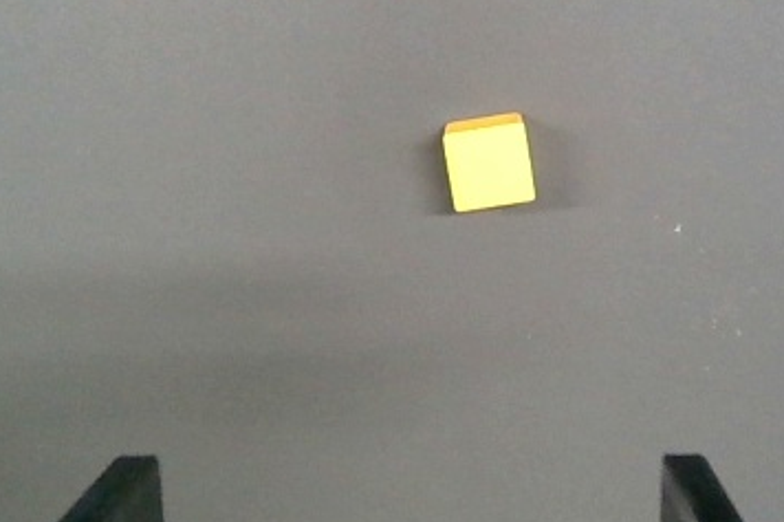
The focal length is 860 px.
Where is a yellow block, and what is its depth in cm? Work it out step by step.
Pixel: (485, 148)
Edges: (481, 117), (495, 206)
Apparent size = √((495 − 481)² + (206 − 117)²) = 90 px
Actual size ≈ 5.6 cm
Distance from the camera = focal length × actual size / apparent size = 860 × 5.6 / 90 = 53.5 cm
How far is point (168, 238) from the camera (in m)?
0.587
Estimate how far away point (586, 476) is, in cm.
61.3
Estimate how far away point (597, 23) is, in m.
0.552
